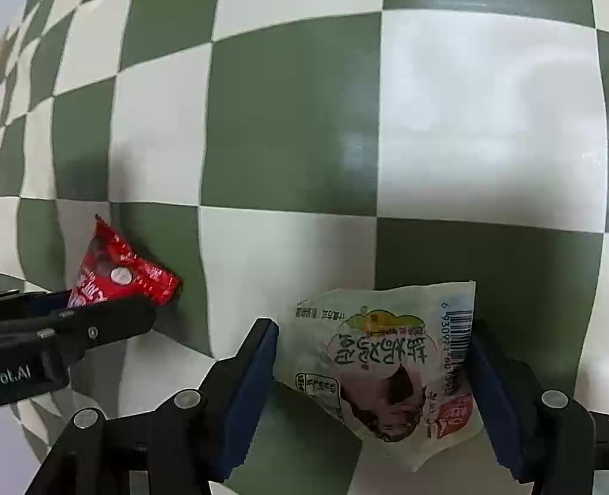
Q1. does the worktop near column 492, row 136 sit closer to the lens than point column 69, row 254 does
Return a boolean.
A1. true

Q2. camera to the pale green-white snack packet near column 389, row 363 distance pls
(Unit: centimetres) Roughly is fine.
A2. 11cm

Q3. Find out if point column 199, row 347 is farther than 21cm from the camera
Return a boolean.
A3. false

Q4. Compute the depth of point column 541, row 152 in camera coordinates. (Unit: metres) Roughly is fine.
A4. 0.09m

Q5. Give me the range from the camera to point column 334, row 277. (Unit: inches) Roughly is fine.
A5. 5in

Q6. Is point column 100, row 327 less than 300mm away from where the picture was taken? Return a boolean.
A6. true

